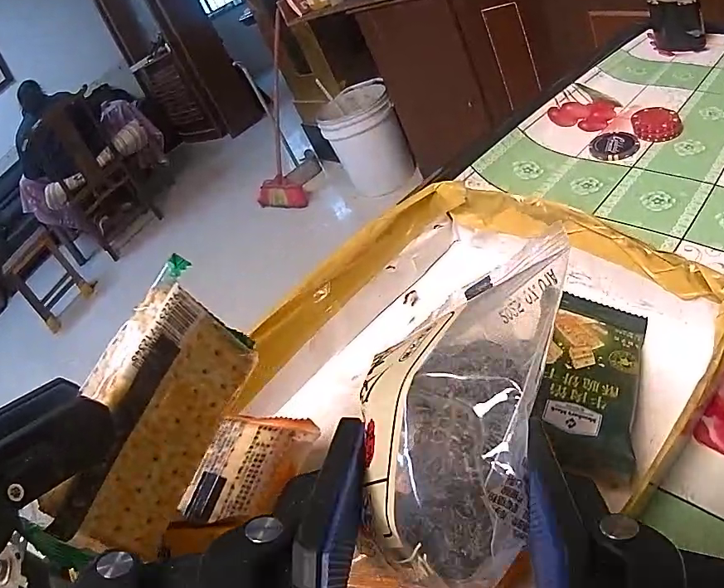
what's the real distance the surface at (252, 180) to the cracker pack at (175, 385)
A) 2.70 meters
B) 5.84 meters
C) 1.25 meters
A
Give me the range from the camera to the dark green packet at (598, 385).
A) 0.11 meters
B) 0.07 meters
C) 0.17 meters
D) 0.28 meters
C
Identify the one closer to the camera: the person at (42, 136) or the cracker pack at (175, 385).
A) the cracker pack
B) the person
A
